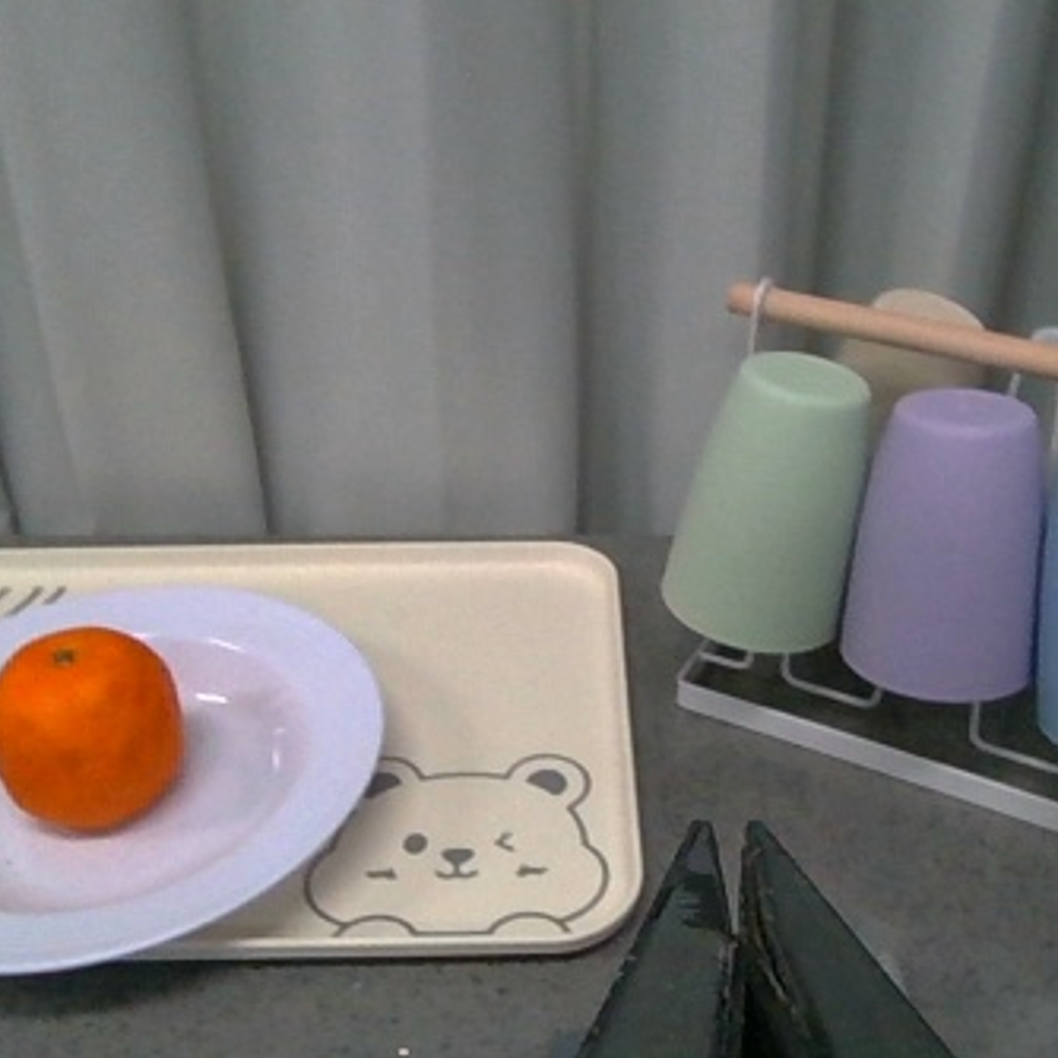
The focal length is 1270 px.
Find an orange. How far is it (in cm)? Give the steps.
Pixel: (87, 704)
Edges: (59, 631), (108, 828)
Span in pixels = √((108 − 59)² + (828 − 631)²) = 203 px
Actual span ≈ 7.9 cm
Distance = focal length × actual span ÷ span in pixels = 1270 × 7.9 ÷ 203 = 49.4 cm
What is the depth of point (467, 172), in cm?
60.2
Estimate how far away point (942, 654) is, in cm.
48.7
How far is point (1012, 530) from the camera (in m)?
0.469
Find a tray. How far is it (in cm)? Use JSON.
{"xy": [495, 641], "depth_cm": 62.7}
